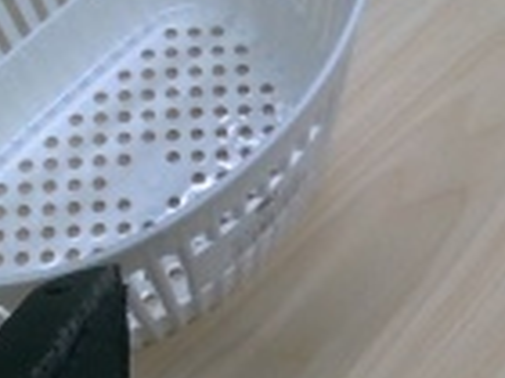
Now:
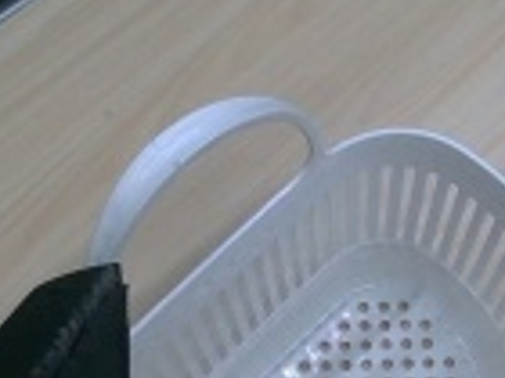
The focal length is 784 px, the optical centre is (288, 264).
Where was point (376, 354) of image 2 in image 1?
[184, 82]
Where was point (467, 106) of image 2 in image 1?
out of view
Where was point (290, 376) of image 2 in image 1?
[83, 107]
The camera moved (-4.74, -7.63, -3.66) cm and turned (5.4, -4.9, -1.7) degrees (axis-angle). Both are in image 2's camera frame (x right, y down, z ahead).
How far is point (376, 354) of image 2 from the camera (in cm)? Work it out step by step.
In image 1: (184, 82)
Lens distortion: small
Without the rotation = (184, 82) rotated by (-5.4, 4.9, 1.7) degrees = (257, 158)
Parallax in y = 158 - 354 = -196 px
Pixels from centre = 158 - 264 = -106 px
Depth = (focal length · move down - pixels from centre · move ahead) / parallax = (784 · (-7.63) - (-106) · (-3.66)) / (-196) = (-5981.92 - 387.96) / (-196) = -6369.88 / (-196) = 32.5 cm
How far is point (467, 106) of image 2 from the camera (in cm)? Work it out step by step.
In image 1: out of view, so can't triangulate
Estimated depth ≈ 37.4 cm
